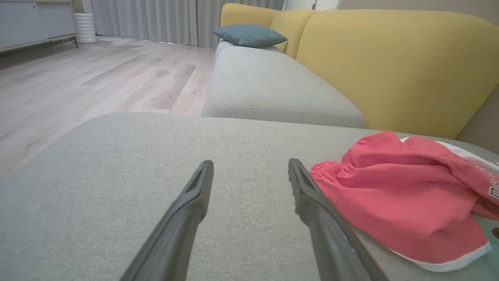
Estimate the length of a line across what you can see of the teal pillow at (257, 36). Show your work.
Physical size ≈ 56.6 cm
Edges: (217, 36), (283, 36)
Size in pixels = 283 - 217 = 66 px
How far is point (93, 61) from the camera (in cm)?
181.9
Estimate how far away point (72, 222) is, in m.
0.184
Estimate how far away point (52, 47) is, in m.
2.096
